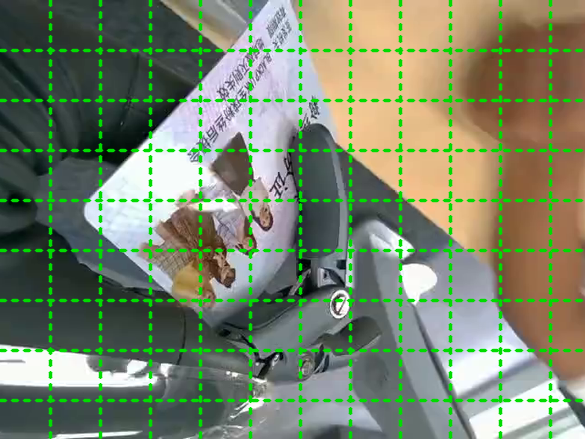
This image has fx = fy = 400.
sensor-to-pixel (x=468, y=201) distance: 0.4 meters
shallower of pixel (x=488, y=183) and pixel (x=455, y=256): pixel (x=488, y=183)
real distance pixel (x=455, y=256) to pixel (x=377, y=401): 0.9 meters
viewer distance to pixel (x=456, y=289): 1.9 meters
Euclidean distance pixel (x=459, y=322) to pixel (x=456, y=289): 0.4 meters
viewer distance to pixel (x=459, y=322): 2.2 meters
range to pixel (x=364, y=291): 1.4 meters
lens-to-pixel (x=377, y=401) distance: 1.1 meters
